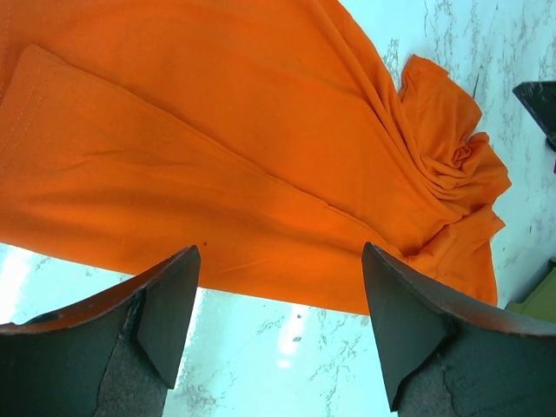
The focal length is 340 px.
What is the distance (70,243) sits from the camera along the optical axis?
245 mm

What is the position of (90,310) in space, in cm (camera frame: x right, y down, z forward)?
(-4.5, 2.3, 7.8)

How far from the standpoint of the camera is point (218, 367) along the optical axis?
316mm

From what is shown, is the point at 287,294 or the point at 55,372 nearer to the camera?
the point at 55,372

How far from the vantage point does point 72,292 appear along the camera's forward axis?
251 millimetres

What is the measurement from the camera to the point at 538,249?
584 millimetres

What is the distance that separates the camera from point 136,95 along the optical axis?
0.833 ft

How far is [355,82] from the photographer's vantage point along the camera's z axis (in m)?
0.351

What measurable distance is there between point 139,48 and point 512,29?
504 millimetres

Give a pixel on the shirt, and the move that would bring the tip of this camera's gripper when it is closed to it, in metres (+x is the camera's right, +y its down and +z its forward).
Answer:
(217,165), offset (-0.054, -0.056, 0.141)

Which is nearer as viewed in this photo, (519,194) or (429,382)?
(429,382)

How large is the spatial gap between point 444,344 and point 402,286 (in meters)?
0.026

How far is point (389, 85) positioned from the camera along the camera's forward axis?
36.3 cm

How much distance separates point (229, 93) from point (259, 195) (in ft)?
0.302

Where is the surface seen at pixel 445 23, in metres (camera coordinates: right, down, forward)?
(0.197, -0.226, 0.408)

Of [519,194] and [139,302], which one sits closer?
[139,302]

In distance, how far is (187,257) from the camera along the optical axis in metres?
0.129

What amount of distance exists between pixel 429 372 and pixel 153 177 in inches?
9.41
